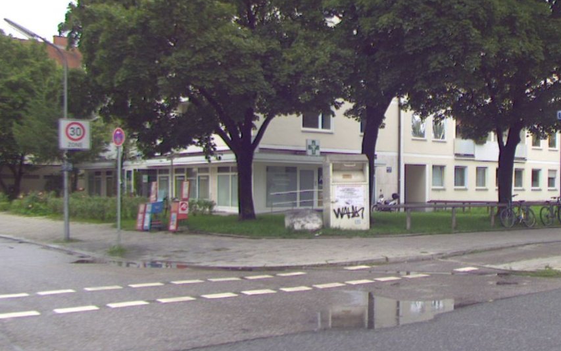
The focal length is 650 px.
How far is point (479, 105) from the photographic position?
25.4 meters

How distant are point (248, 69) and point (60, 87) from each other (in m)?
7.22

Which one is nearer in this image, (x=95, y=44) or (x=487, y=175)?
(x=95, y=44)

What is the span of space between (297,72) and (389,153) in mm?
20934

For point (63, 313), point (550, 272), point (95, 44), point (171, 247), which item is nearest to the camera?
point (63, 313)

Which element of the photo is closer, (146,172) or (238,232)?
(238,232)

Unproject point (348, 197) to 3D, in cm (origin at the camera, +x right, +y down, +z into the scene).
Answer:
(199, 59, 1858)

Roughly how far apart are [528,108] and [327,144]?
1581 cm

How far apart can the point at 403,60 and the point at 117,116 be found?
11.3 m

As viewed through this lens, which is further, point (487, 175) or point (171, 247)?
point (487, 175)

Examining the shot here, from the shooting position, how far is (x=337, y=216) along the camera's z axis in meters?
18.5

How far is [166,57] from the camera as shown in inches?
654

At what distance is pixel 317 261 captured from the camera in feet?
45.2

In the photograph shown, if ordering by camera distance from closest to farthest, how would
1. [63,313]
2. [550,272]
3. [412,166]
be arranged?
[63,313] < [550,272] < [412,166]

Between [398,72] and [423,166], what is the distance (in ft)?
76.7

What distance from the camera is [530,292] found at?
979cm

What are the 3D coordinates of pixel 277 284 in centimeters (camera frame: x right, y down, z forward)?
(-2, 175, 1100)

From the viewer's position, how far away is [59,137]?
63.5 ft

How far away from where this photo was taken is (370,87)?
18439 mm

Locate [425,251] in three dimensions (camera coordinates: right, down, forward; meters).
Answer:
(3.32, 1.67, 14.56)

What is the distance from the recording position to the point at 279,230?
718 inches

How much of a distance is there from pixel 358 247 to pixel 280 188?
60.3 feet

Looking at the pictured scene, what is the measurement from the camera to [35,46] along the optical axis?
47.9 metres
